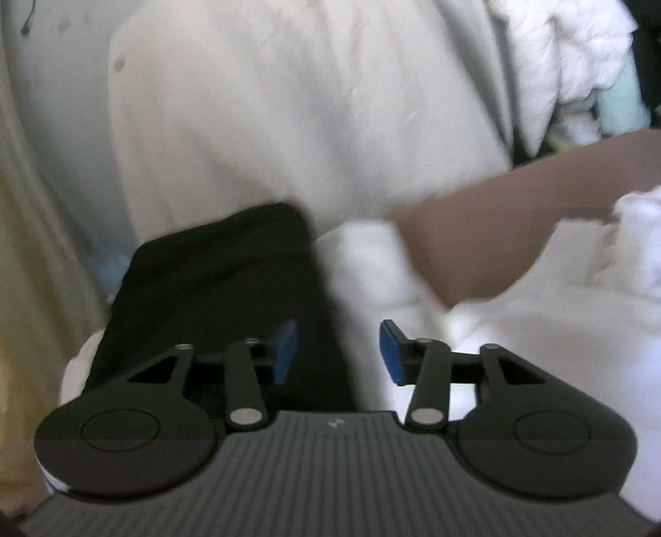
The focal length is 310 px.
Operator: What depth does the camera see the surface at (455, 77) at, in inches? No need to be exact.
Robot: Roughly 21 in from the viewpoint.
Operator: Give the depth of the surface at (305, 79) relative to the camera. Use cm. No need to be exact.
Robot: Depth: 49 cm.
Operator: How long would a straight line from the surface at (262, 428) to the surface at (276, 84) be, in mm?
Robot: About 571 mm, straight-line.
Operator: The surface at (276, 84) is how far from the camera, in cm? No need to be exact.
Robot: 48 cm, roughly.
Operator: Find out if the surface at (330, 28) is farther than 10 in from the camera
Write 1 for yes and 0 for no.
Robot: 1
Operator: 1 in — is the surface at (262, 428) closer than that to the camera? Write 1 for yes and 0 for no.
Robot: 0
